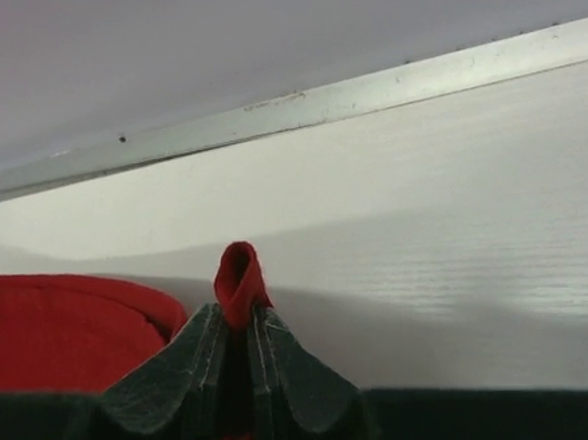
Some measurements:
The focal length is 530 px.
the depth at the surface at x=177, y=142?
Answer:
315 millimeters
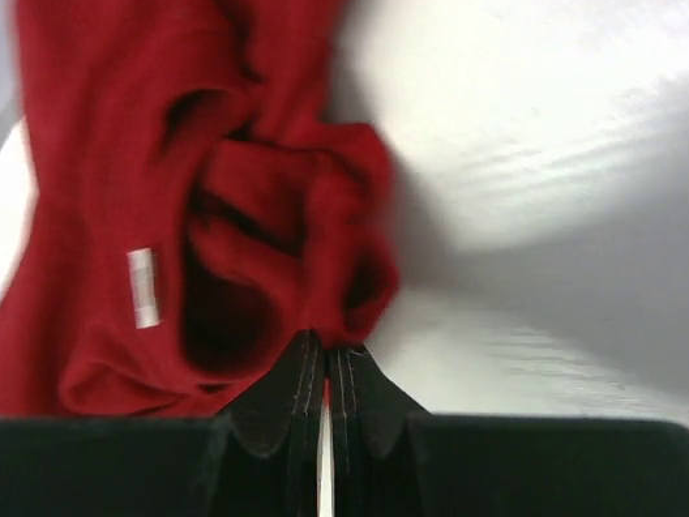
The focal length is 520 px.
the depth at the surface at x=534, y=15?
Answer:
105 millimeters
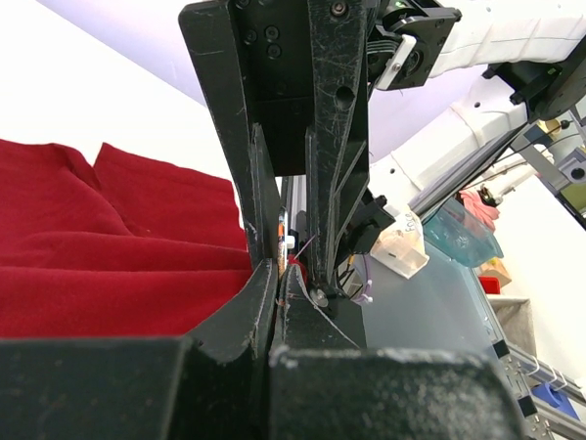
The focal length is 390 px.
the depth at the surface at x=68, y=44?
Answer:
582 millimeters
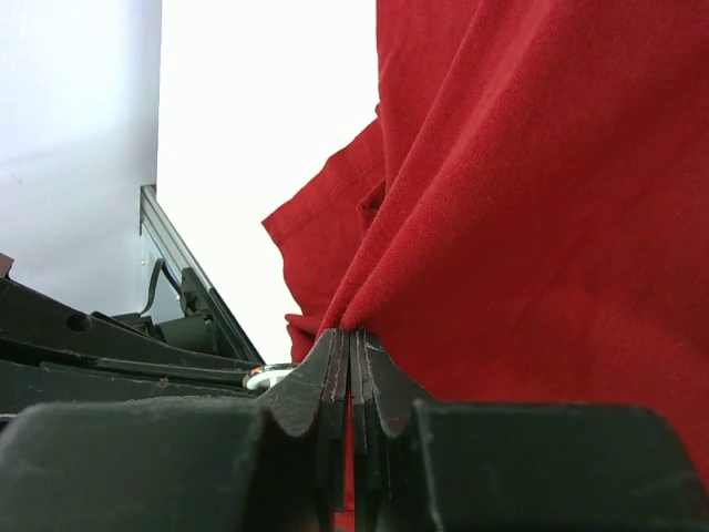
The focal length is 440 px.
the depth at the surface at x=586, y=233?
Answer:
156 millimeters
